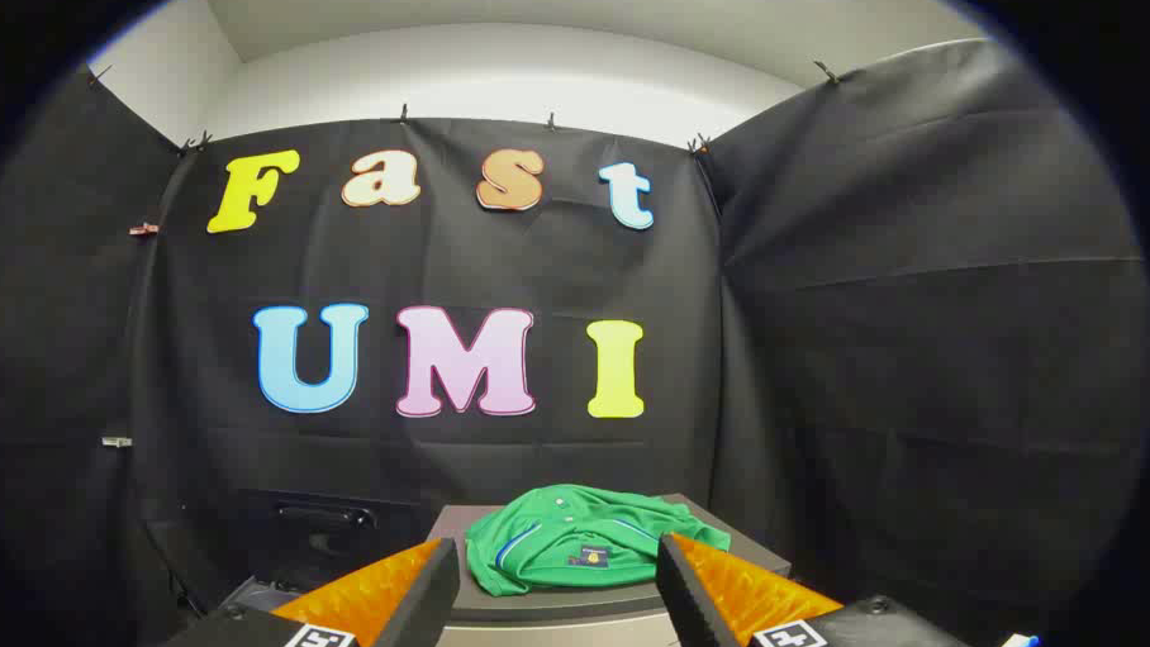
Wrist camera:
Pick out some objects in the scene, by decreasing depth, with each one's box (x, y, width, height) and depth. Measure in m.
1. blue letter: [598, 162, 56, 68]; 1.148 m
2. black curtain: [132, 119, 590, 475]; 1.114 m
3. yellow letter: [476, 149, 69, 61]; 1.087 m
4. yellow letter: [586, 320, 57, 98]; 1.086 m
5. pink letter: [396, 306, 138, 111]; 1.042 m
6. yellow letter: [342, 149, 78, 57]; 1.010 m
7. yellow letter: [208, 149, 92, 85]; 0.892 m
8. blue letter: [253, 304, 117, 109]; 0.883 m
9. green shirt: [466, 485, 265, 111]; 0.381 m

